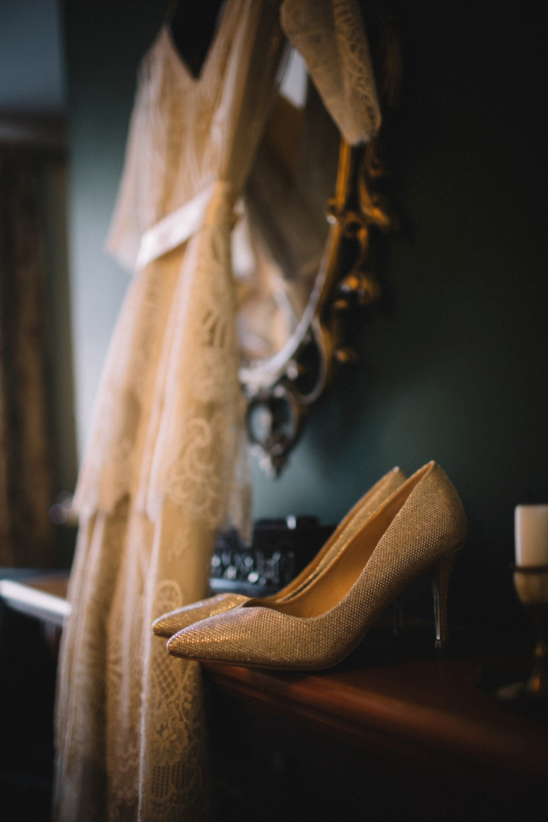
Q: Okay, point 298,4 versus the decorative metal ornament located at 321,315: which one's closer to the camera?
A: Point 298,4
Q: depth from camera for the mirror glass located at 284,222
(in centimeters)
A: Roughly 120.1 cm
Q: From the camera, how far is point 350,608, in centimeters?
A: Roughly 73.3 cm
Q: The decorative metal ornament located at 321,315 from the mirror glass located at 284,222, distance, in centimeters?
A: Roughly 18.1 cm
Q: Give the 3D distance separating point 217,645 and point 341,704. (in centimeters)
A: Roughly 11.2 cm
